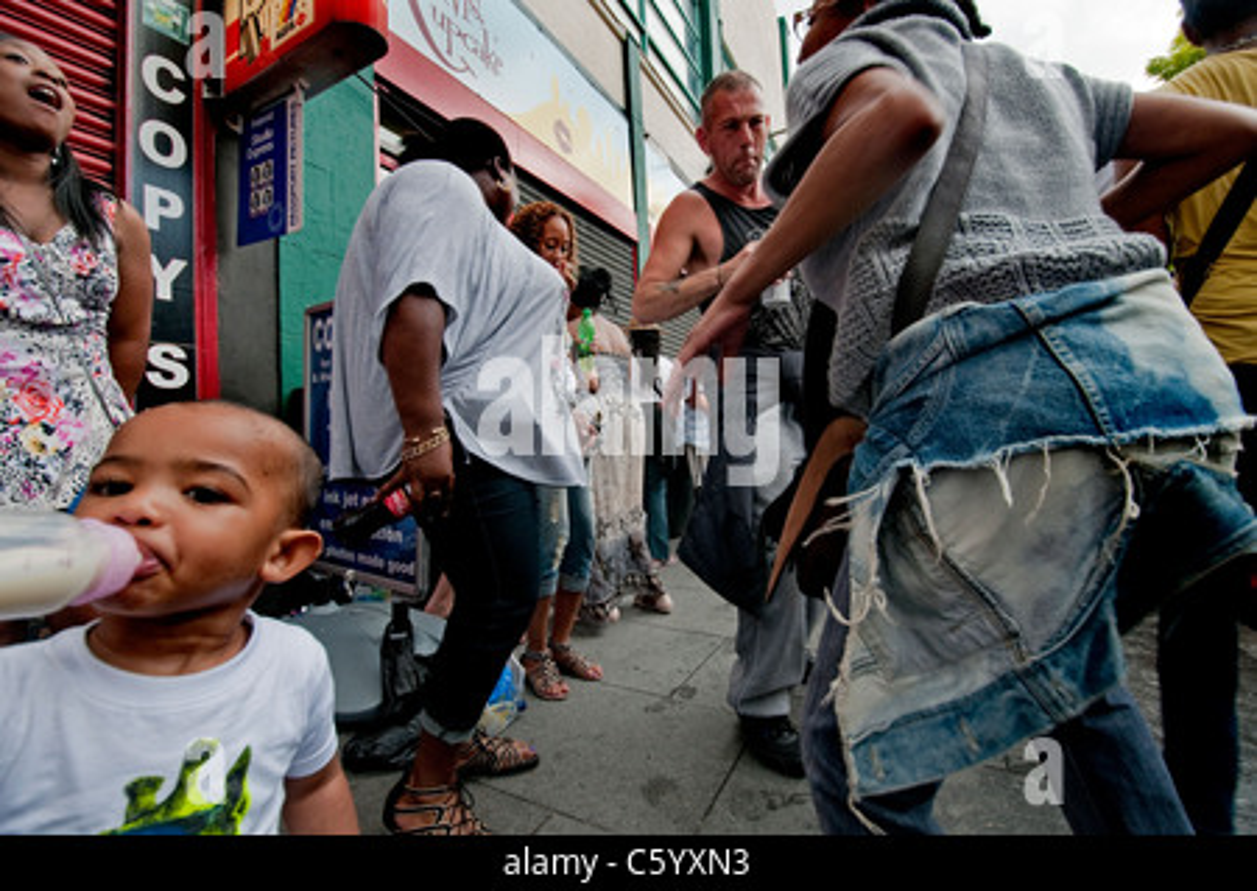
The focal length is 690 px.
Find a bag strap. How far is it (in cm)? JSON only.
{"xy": [906, 294], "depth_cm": 93.2}
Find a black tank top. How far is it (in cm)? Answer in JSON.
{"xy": [766, 311], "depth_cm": 185.9}
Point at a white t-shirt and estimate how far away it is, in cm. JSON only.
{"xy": [476, 330], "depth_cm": 140.4}
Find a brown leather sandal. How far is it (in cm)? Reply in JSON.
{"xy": [439, 814], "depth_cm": 139.7}
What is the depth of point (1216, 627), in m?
1.06
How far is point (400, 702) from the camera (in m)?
1.83
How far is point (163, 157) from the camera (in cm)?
243.3
